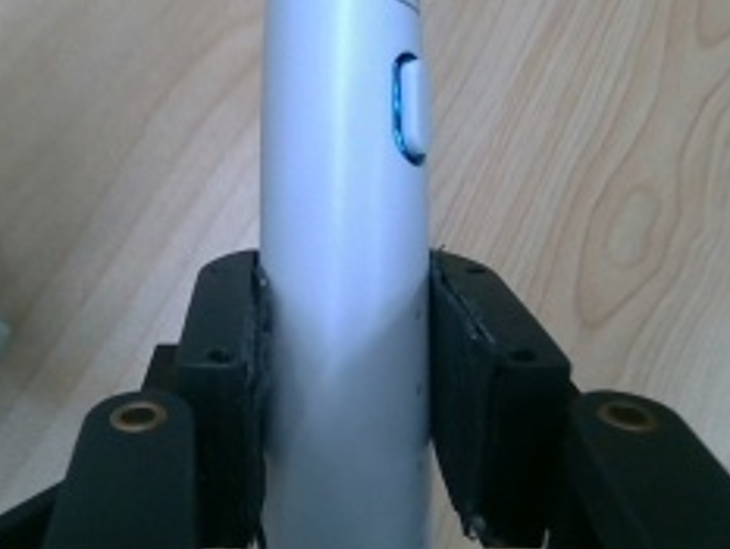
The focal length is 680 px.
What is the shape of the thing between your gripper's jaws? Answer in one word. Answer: Cylinder
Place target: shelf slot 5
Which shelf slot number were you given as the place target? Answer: The place target is shelf slot 5.
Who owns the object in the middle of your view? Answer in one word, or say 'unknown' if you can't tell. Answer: Unknown
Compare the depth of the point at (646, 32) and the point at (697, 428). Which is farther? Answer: The more distant is the point at (646, 32).
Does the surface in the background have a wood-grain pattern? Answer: Yes, it does.
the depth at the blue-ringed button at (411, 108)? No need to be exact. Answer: The camera is 4 inches from the blue-ringed button at (411, 108).
